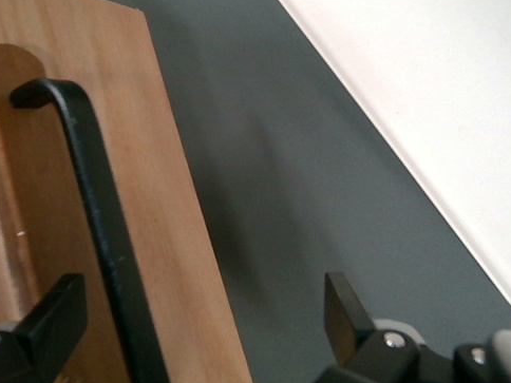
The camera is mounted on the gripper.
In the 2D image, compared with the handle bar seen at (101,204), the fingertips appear lower.
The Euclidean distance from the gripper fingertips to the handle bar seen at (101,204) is 4.8 cm.
